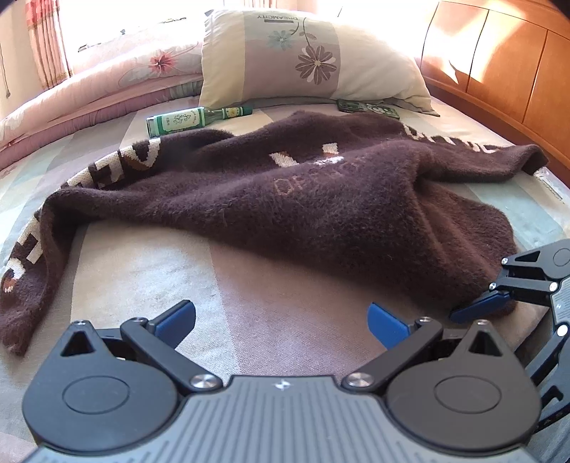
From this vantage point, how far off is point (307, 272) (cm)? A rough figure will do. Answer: Somewhere near 25 cm.
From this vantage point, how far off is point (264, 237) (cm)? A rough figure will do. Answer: Somewhere near 26 cm.
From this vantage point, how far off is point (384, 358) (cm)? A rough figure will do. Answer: Somewhere near 7 cm.
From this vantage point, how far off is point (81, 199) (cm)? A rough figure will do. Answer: Somewhere near 25 cm.
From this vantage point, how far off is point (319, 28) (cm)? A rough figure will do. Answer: Somewhere near 52 cm.
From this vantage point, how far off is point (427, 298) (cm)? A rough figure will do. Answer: Somewhere near 21 cm.
